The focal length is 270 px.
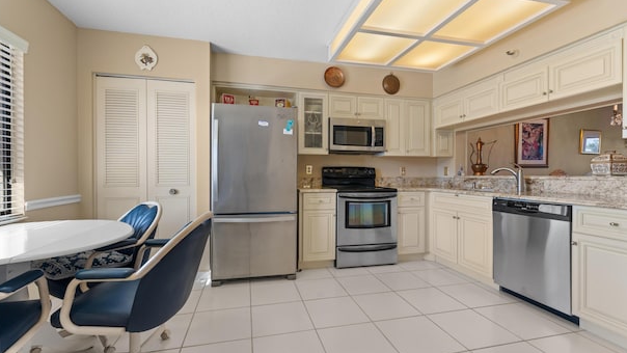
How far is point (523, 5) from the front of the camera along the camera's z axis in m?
2.11

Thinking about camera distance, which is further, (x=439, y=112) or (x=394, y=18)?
(x=439, y=112)

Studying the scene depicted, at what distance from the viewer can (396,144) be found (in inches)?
142

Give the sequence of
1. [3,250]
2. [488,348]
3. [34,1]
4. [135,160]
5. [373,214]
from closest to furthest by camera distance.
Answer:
[3,250] < [488,348] < [34,1] < [135,160] < [373,214]

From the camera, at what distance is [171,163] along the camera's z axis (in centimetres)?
281

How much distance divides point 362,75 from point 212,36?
73.3 inches

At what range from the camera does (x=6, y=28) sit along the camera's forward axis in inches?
70.1

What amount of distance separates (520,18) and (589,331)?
238 cm

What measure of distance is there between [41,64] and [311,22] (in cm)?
223

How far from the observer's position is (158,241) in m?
1.75

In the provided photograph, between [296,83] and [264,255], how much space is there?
206 cm

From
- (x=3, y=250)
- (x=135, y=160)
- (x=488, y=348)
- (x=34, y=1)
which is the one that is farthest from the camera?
(x=135, y=160)

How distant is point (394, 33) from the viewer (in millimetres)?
2394

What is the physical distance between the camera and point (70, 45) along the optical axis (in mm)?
2465

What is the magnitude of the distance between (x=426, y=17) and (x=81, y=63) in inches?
125

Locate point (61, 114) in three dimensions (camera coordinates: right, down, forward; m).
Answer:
(-2.19, -0.54, 2.33)

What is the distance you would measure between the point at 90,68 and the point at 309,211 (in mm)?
2598

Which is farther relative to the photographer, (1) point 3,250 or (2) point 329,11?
(2) point 329,11

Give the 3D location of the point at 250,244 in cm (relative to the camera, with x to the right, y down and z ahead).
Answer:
(-64, 69, 273)

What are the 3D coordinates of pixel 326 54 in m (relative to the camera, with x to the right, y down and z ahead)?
(0.15, -1.43, 3.20)

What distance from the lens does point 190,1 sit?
2.20m

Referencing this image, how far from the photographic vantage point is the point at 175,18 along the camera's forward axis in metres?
2.44

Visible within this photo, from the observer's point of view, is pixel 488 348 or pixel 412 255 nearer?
pixel 488 348
